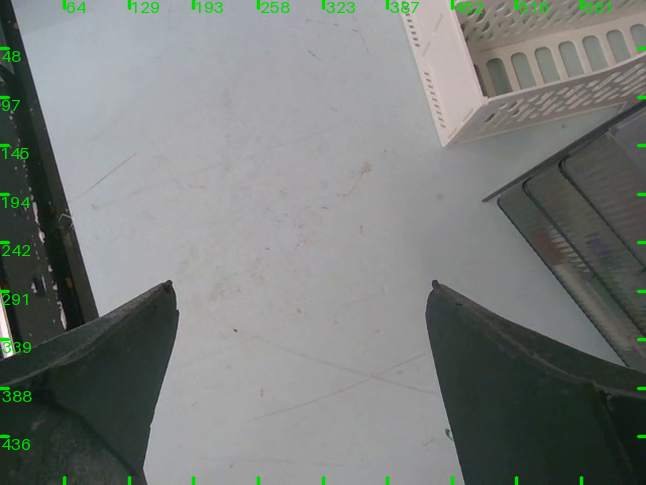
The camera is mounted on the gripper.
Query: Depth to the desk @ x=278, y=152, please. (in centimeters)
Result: 39.7cm.
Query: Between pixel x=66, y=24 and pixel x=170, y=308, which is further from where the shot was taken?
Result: pixel x=66, y=24
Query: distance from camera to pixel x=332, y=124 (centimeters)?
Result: Pixel x=332, y=124 sits about 40.2cm away.
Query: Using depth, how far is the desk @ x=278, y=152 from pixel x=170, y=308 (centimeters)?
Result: Roughly 28.0cm in a straight line.
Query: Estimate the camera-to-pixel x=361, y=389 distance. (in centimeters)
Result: I'd estimate 36.8cm.
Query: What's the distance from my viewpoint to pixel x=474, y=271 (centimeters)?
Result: Roughly 38.5cm from the viewpoint.
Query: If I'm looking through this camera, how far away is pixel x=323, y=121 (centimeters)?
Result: I'd say 40.2cm.
